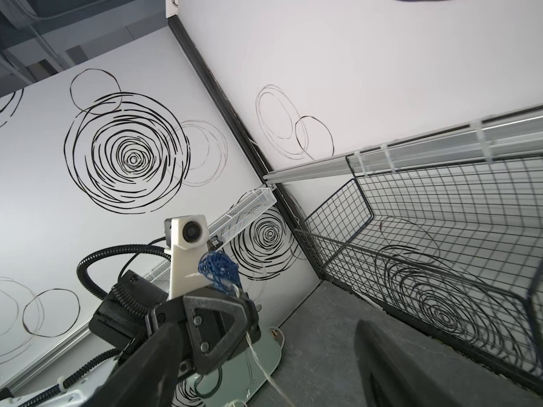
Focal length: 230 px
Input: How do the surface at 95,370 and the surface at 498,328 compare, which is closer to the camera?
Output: The surface at 95,370.
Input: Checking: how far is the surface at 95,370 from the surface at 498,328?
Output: 643 millimeters.
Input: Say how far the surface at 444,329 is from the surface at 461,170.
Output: 406 millimeters.
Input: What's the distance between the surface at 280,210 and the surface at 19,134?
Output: 741 millimeters.
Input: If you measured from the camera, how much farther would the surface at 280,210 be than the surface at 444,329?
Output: 321 millimeters.
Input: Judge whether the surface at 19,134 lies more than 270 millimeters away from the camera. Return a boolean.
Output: True
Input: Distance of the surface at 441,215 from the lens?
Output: 380 millimeters.
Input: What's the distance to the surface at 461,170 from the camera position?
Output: 289 millimeters.
